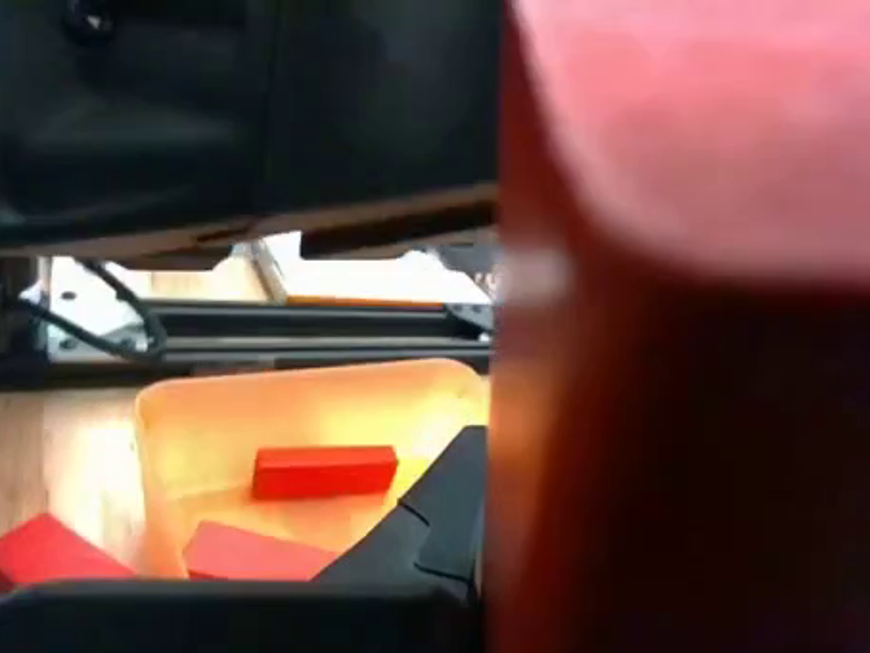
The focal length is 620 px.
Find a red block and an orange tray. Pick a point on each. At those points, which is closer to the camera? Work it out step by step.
Red block: pixel (299, 472), depth ≈ 32.6 cm
Orange tray: pixel (401, 405), depth ≈ 36.9 cm
Comparison: 32.6 < 36.9
Closer to the camera: red block
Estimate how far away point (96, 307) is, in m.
0.39
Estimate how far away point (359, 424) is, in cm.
35.9
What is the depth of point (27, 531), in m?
0.26
